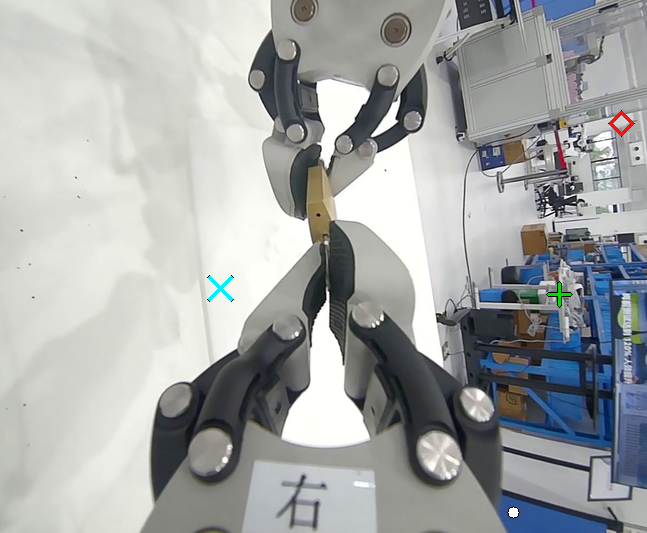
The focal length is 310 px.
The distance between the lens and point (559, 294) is 2.7 m.
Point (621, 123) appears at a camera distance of 4.7 m.
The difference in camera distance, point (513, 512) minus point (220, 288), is 2.6 m.
